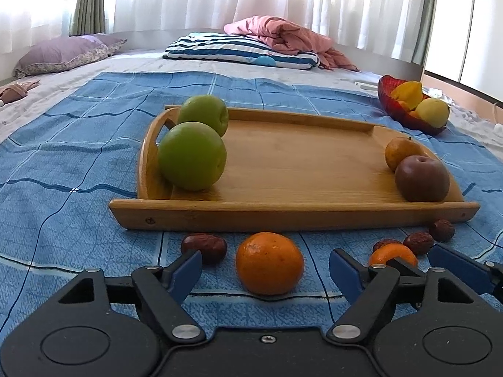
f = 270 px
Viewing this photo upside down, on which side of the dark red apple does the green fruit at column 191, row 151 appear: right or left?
right
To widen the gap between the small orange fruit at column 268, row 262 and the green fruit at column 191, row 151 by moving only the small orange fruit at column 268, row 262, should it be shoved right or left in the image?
right
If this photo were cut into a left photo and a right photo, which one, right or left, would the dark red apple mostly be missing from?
left
